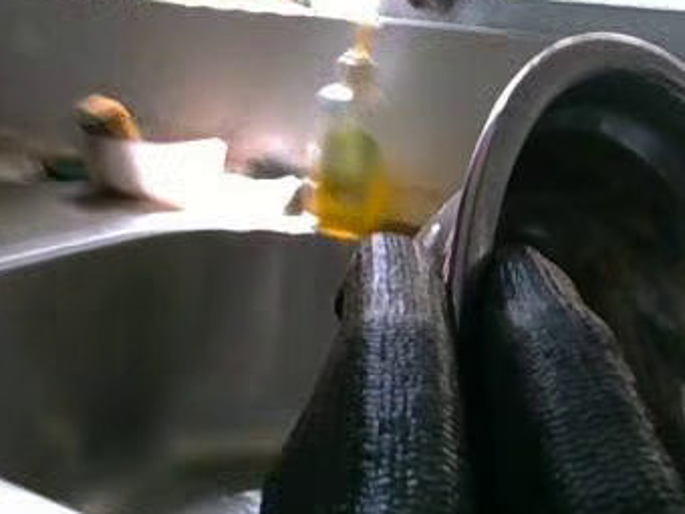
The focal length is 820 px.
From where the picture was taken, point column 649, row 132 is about 6.6 inches away.
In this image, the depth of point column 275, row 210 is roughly 29.2 inches.
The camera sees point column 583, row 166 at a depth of 6.6 inches.
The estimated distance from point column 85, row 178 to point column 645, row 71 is 29.5 inches.
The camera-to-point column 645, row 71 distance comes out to 5.9 inches.
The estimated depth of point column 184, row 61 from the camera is 33.3 inches.
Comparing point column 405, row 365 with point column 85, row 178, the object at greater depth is point column 85, row 178.
